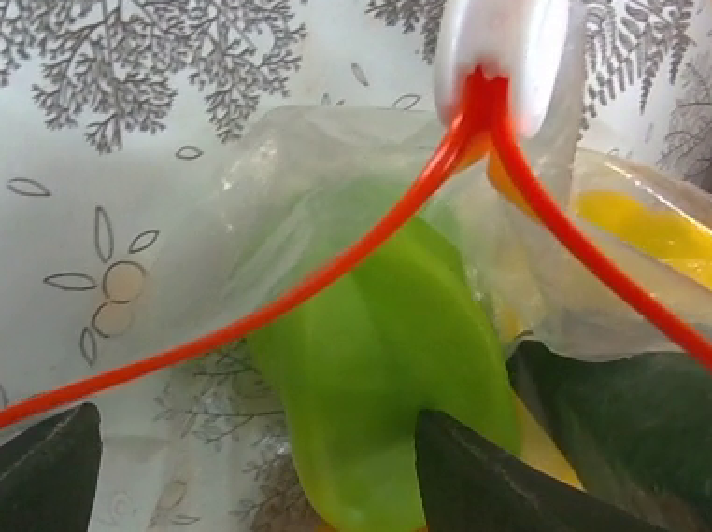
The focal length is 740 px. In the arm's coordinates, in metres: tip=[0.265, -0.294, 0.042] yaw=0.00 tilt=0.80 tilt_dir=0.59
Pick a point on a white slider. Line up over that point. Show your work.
White slider: pixel (503, 27)
Going straight down, the gripper lands at: (186, 380)
Gap right in the image ≈ 0.009 m
Gap up in the image ≈ 0.077 m
Image right, in the arm's axes = (cos(yaw), sin(yaw)) = (cos(0.00), sin(0.00)) = (1.000, 0.000)
Image up, in the arm's axes = (-sin(yaw), cos(yaw)) = (0.000, 1.000)
Move = gap right * image right + gap up * image up = 0.009 * (1.000, 0.000) + 0.077 * (0.000, 1.000) = (0.009, 0.077) m
New position = tip + move = (0.265, -0.294) + (0.009, 0.077) = (0.274, -0.217) m
Distance to move = sqrt(0.009^2 + 0.077^2) = 0.078 m
Lined up before moving (within 0.02 m)? 0.078 >= 0.02, so no
